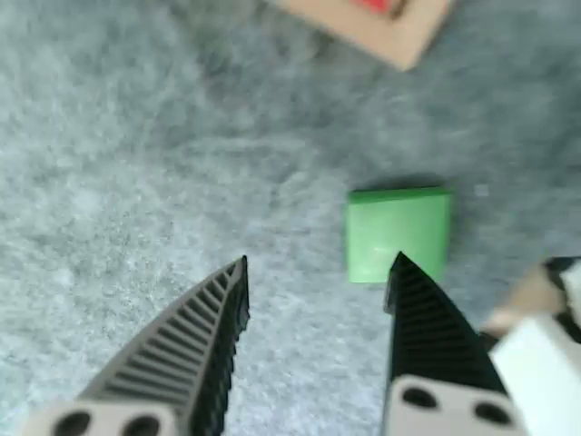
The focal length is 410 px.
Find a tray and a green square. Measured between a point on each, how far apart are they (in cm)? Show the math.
Tray: at (381, 27), depth ~ 12.0 cm
Green square: at (398, 232), depth ~ 15.0 cm
Offset in the image plane ~ 6.2 cm
Depth offset = 15.0 - 12.0 = 3.0 cm
Straight-line distance = sqrt(offset in the image plane**2 + depth offset**2) = sqrt(6.2**2 + 3.0**2) = 6.9 cm
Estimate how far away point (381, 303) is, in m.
0.17
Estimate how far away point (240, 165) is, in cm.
15.0
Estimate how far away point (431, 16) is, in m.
0.12
